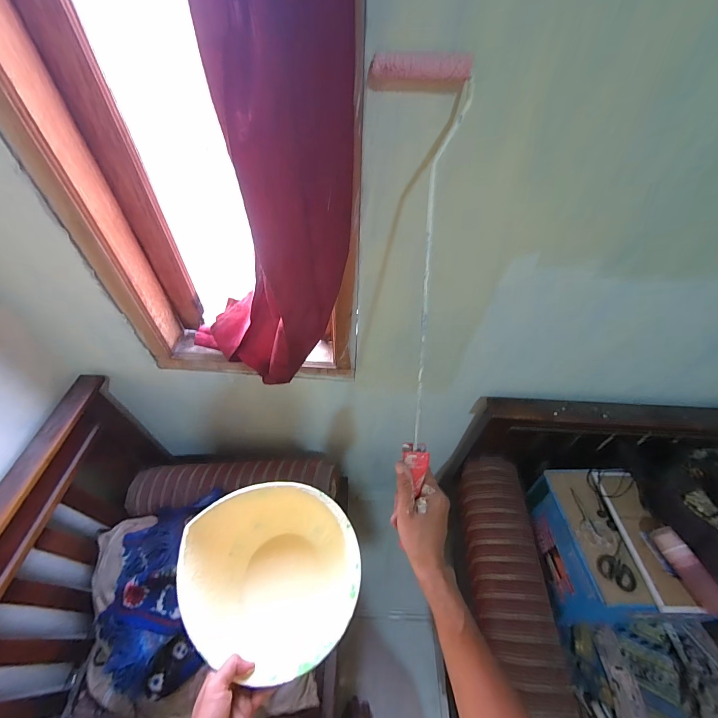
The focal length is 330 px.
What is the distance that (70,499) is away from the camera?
812 mm

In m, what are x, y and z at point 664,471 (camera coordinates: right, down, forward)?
(0.750, 0.276, 0.815)

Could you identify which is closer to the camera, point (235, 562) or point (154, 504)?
point (235, 562)

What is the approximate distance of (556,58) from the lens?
36.9cm

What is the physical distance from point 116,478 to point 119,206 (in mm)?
732

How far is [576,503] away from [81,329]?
50.89 inches

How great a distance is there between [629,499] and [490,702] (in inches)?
28.09

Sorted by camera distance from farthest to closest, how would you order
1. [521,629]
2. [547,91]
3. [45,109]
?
1. [521,629]
2. [45,109]
3. [547,91]

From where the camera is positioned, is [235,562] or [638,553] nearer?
[235,562]

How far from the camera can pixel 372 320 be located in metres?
0.681

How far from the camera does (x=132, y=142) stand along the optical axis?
53.4 centimetres

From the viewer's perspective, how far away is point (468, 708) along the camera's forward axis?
0.334 metres

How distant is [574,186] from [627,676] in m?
1.108

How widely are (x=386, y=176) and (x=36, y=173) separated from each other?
0.523 meters

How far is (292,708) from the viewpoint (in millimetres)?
713

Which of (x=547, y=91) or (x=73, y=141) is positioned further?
(x=73, y=141)

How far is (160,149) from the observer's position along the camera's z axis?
0.573 meters

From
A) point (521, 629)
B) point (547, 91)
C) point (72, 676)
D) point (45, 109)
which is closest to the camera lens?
point (547, 91)

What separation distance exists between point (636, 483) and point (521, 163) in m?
0.836

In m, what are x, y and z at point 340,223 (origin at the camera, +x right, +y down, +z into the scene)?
(-0.024, -0.183, 0.450)

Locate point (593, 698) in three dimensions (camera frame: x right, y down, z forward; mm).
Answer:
(538, 780, 763)

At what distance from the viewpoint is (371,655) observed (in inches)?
44.65

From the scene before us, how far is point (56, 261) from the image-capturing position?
0.755 metres
